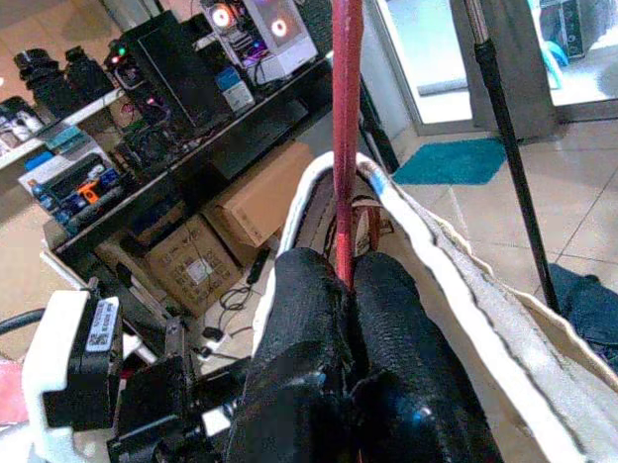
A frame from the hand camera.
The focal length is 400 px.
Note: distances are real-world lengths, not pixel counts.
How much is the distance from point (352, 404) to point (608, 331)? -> Roughly 42.1 inches.
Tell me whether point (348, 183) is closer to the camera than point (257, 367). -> No.
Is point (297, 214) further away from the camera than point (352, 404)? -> Yes.
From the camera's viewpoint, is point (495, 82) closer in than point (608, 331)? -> Yes.
